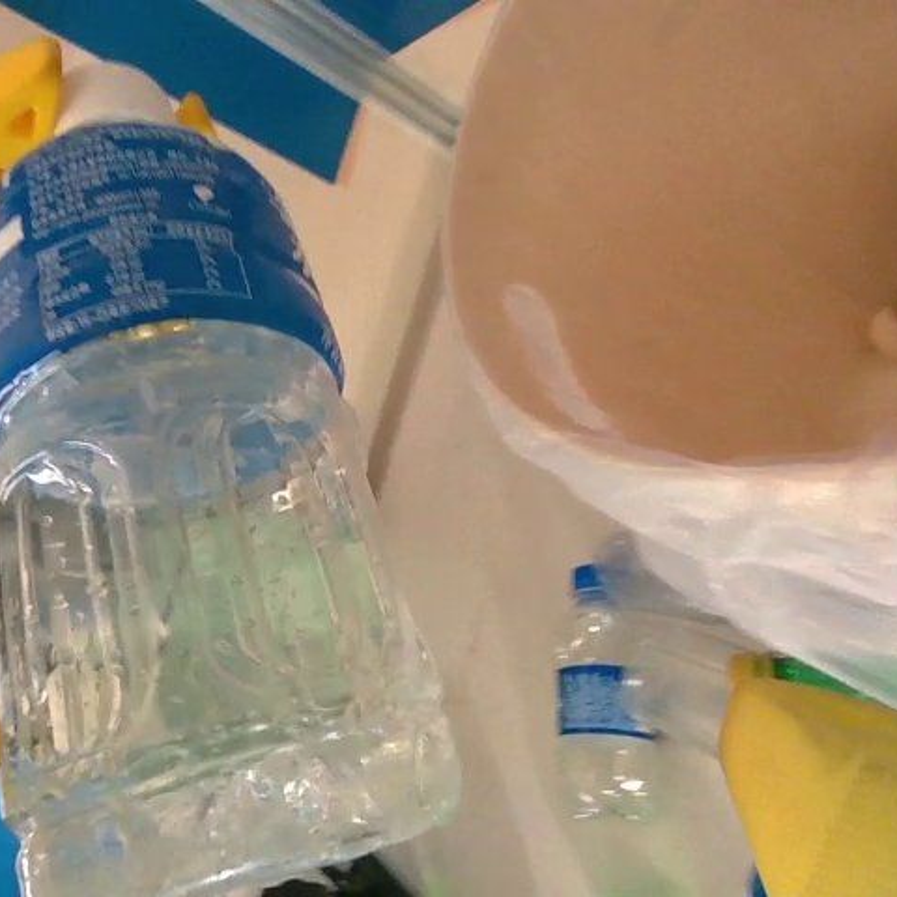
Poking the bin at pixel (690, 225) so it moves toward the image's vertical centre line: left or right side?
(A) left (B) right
B

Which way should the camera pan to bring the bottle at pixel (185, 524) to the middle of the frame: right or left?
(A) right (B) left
B

